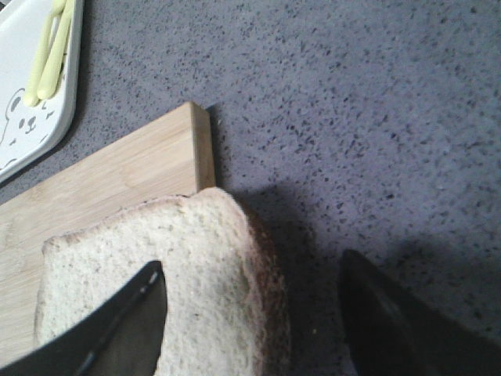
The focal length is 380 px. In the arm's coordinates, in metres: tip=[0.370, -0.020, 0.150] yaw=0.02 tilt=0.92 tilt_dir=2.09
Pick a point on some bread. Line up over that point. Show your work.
Bread: pixel (227, 325)
Spot straight below the gripper: (327, 300)
Gap right in the image ≈ -0.025 m
Gap up in the image ≈ -0.009 m
Image right, in the arm's axes = (cos(yaw), sin(yaw)) = (cos(0.02), sin(0.02)) = (1.000, 0.020)
Image up, in the arm's axes = (-sin(yaw), cos(yaw)) = (-0.020, 1.000)
Move = gap right * image right + gap up * image up = -0.025 * (1.000, 0.020) + (-0.009) * (-0.020, 1.000) = (-0.025, -0.009) m
Target = tip + move = (0.370, -0.020) + (-0.025, -0.009) = (0.345, -0.029) m
Distance to move = sqrt((-0.025)^2 + (-0.009)^2) = 0.027 m
Lined up to begin with (within 0.02 m)? 0.027 >= 0.02, so no
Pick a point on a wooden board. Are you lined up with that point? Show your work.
Wooden board: pixel (164, 158)
Spot straight below the gripper: (327, 300)
Gap right in the image ≈ -0.080 m
Gap up in the image ≈ 0.081 m
Image right, in the arm's axes = (cos(yaw), sin(yaw)) = (cos(0.02), sin(0.02)) = (1.000, 0.020)
Image up, in the arm's axes = (-sin(yaw), cos(yaw)) = (-0.020, 1.000)
Move = gap right * image right + gap up * image up = -0.080 * (1.000, 0.020) + 0.081 * (-0.020, 1.000) = (-0.082, 0.079) m
Target = tip + move = (0.370, -0.020) + (-0.082, 0.079) = (0.288, 0.059) m
Distance to move = sqrt((-0.082)^2 + 0.079^2) = 0.114 m
Lined up (within 0.02 m)? 0.114 >= 0.02, so no
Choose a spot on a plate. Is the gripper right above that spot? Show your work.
Plate: pixel (32, 131)
Spot straight below the gripper: (327, 300)
Gap right in the image ≈ -0.259 m
Gap up in the image ≈ 0.165 m
Image right, in the arm's axes = (cos(yaw), sin(yaw)) = (cos(0.02), sin(0.02)) = (1.000, 0.020)
Image up, in the arm's axes = (-sin(yaw), cos(yaw)) = (-0.020, 1.000)
Move = gap right * image right + gap up * image up = -0.259 * (1.000, 0.020) + 0.165 * (-0.020, 1.000) = (-0.262, 0.160) m
Target = tip + move = (0.370, -0.020) + (-0.262, 0.160) = (0.108, 0.140) m
Distance to move = sqrt((-0.262)^2 + 0.160^2) = 0.307 m
Lined up (within 0.02 m)? 0.307 >= 0.02, so no
